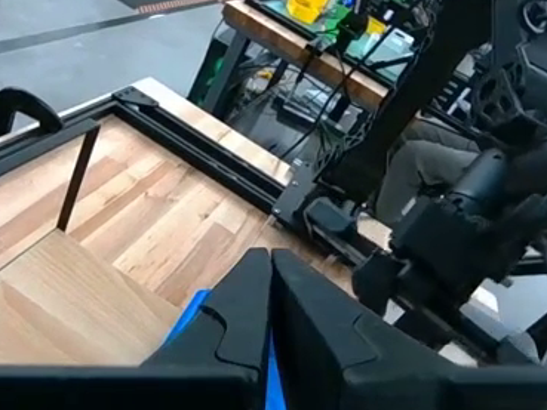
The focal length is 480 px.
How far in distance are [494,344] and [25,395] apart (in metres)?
0.361

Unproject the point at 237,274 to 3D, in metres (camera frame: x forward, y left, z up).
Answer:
(0.089, 0.007, -0.013)

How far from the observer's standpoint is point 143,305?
0.451 meters

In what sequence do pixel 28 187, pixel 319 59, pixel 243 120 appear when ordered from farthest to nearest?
pixel 243 120
pixel 319 59
pixel 28 187

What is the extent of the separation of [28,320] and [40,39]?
2.585 m

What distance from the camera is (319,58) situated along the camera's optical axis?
1602 millimetres

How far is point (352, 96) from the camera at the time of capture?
5.389 ft

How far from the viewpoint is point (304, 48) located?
159.5cm

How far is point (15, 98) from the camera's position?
0.595 meters

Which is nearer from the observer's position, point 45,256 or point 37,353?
point 37,353

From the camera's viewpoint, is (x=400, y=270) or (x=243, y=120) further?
(x=243, y=120)

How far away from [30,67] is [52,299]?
88.77 inches

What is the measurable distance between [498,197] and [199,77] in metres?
2.085

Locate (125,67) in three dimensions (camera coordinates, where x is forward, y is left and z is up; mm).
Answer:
(2690, 859, 799)

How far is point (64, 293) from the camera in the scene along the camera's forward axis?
1.367ft

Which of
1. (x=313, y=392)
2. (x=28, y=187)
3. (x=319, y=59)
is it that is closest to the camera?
(x=313, y=392)

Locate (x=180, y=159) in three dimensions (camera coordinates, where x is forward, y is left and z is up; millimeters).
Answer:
(743, 147, 72)

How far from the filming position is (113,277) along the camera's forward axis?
457mm

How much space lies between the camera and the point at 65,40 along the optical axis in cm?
260.6

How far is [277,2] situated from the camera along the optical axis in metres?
1.874

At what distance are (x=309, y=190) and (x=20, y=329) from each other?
0.480 metres

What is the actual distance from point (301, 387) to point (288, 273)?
0.81 inches

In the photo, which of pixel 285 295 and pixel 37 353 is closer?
pixel 285 295
